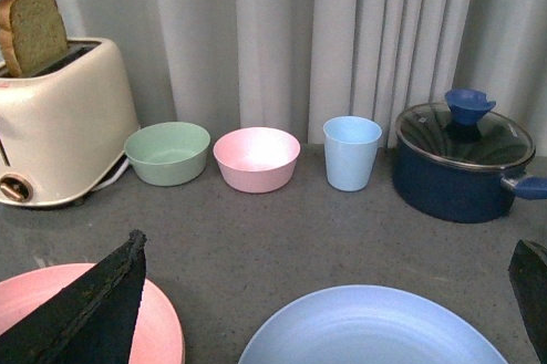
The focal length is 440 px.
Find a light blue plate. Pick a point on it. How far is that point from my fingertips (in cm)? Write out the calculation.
Where the fingertips would meet: at (322, 252), depth ≈ 10.0 cm
Light blue plate: at (377, 359), depth ≈ 37.4 cm
Ahead = object depth − fingertip depth = 37.4 − 10.0 = 27.4 cm
Right of the fingertips ≈ 6.8 cm
Down from the fingertips ≈ 15.3 cm
Distance = √(ahead² + right² + down²) = √(27.4² + 6.8² + 15.3²) = 32.1 cm
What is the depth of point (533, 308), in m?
0.092
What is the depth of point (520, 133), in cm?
55.5
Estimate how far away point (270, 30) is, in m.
0.607
